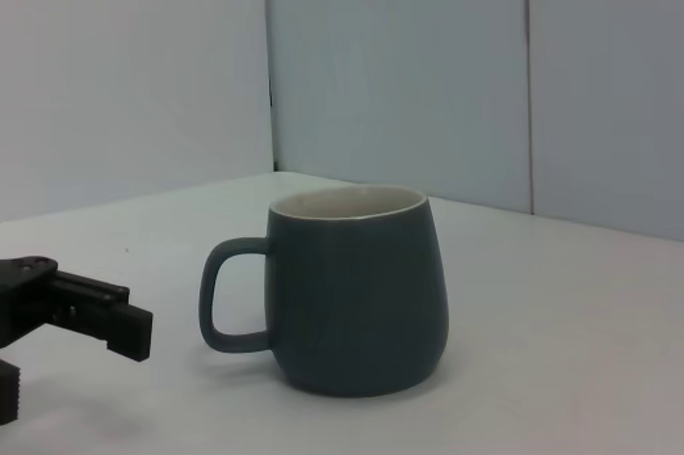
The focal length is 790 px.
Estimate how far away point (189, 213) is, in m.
0.808
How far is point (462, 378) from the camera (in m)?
0.390
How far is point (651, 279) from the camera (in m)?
0.514
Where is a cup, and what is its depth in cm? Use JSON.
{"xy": [356, 302], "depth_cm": 37.3}
